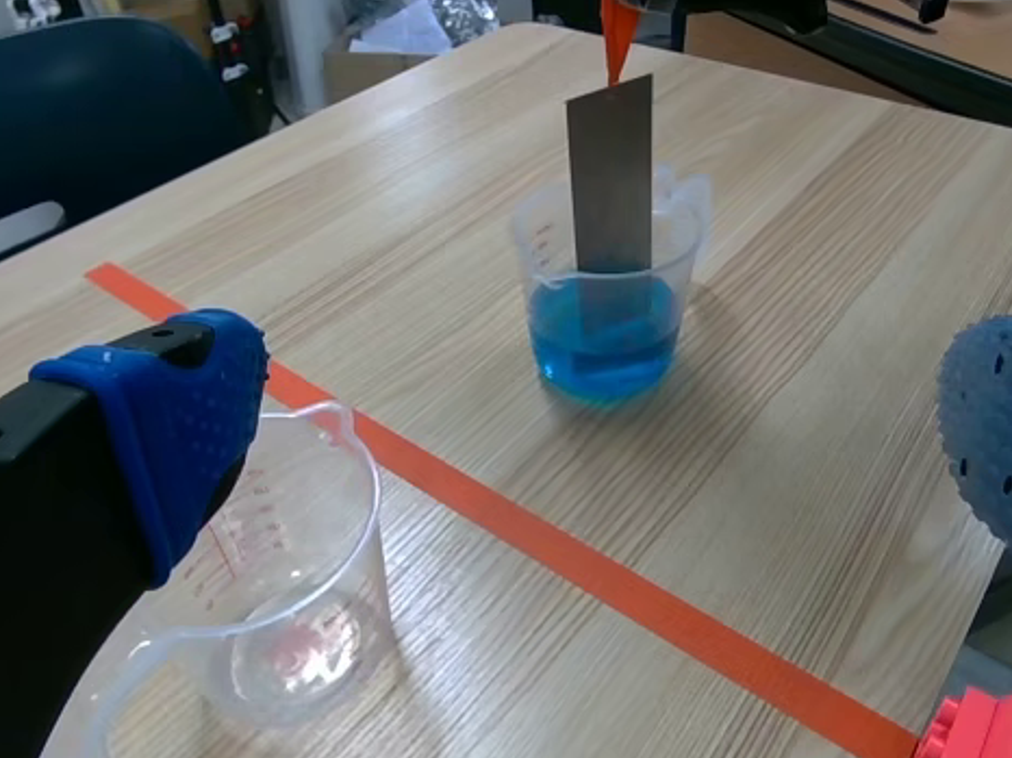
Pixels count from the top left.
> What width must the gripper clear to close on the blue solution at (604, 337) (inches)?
Somewhere near 2.8 inches.
